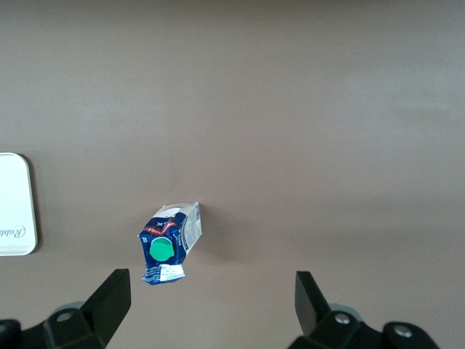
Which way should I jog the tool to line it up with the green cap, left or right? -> left
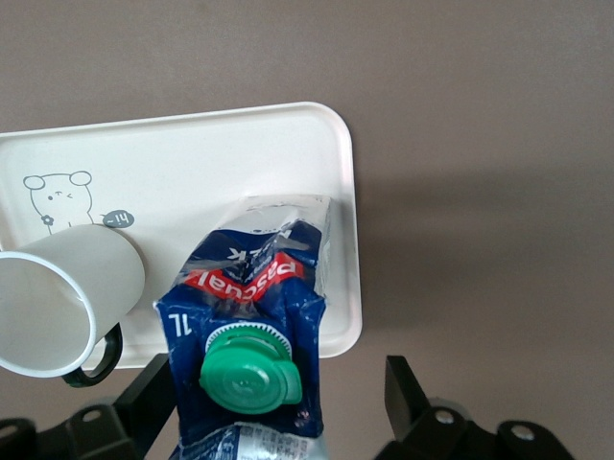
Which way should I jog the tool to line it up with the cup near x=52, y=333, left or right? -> left
